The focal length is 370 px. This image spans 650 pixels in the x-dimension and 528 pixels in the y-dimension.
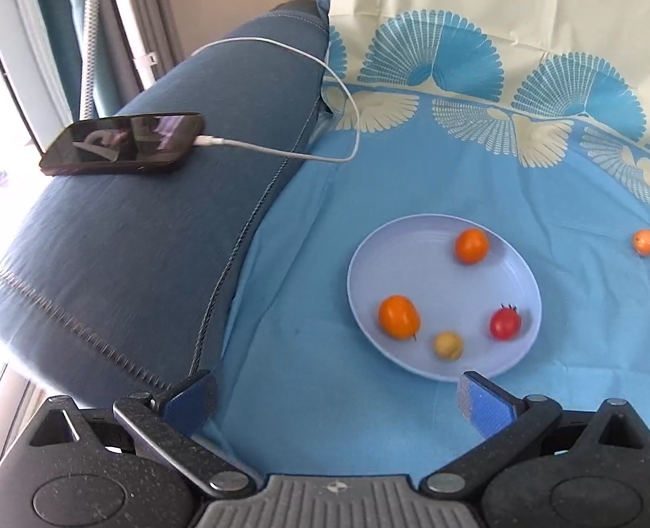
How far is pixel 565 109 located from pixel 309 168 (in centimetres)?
49.0

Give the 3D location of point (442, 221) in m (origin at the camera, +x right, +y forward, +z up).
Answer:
(0.132, 0.401, 0.049)

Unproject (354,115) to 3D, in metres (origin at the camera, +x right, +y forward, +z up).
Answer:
(0.048, 0.589, 0.252)

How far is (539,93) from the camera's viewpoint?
0.537 metres

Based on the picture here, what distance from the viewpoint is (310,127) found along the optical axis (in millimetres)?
542

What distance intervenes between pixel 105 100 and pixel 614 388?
100.0 centimetres

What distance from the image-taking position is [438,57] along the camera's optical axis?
0.557 meters

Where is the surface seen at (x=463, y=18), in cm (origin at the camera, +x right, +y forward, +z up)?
(23.1, 49.9, 42.9)

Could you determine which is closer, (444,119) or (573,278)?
(573,278)

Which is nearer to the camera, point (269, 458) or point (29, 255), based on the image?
point (29, 255)

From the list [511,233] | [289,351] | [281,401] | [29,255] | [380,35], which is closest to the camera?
[29,255]

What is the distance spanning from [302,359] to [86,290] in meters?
0.195

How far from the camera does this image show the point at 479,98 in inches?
22.96

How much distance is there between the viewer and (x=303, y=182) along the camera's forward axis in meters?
0.468

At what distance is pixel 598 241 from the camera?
1.308 ft

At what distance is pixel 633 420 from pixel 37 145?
1182 mm

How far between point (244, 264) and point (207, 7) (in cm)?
78.9

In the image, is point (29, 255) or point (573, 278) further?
point (573, 278)

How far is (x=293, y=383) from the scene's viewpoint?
1.025 feet

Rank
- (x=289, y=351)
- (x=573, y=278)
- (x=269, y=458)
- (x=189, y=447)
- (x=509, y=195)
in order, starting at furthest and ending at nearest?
(x=509, y=195) > (x=573, y=278) > (x=289, y=351) > (x=269, y=458) > (x=189, y=447)

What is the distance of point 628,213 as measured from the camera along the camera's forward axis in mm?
426

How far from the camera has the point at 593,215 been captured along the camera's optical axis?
42.7 centimetres

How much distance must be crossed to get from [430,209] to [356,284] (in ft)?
0.519
